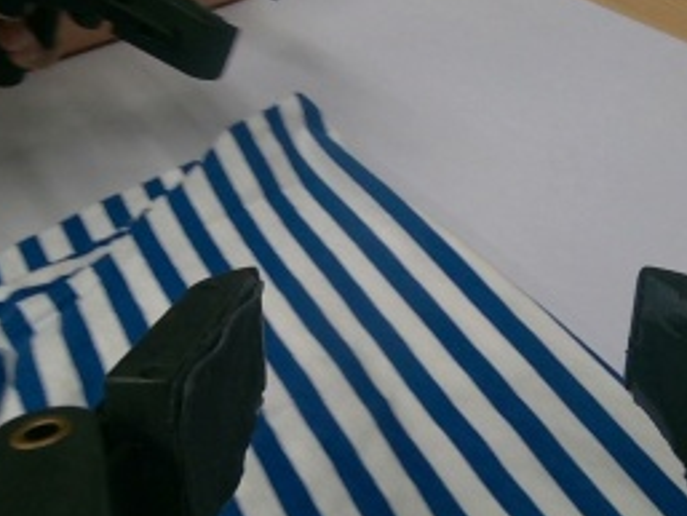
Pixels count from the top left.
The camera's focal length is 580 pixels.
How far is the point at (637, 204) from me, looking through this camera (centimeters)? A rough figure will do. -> 25 centimeters
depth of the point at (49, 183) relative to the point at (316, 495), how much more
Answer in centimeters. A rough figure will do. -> 11 centimeters
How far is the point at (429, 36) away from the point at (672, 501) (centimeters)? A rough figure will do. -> 29 centimeters
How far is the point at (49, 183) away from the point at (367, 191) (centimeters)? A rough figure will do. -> 15 centimeters
